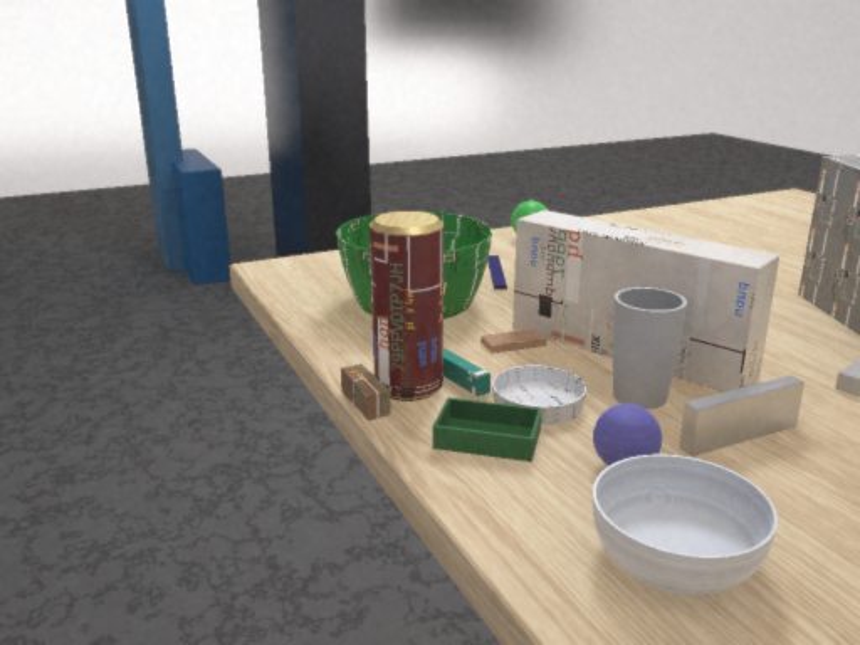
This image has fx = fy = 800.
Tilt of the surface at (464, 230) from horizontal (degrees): 83
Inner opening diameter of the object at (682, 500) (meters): 0.089
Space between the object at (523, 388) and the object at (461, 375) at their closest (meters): 0.004
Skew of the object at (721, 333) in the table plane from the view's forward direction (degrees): 49
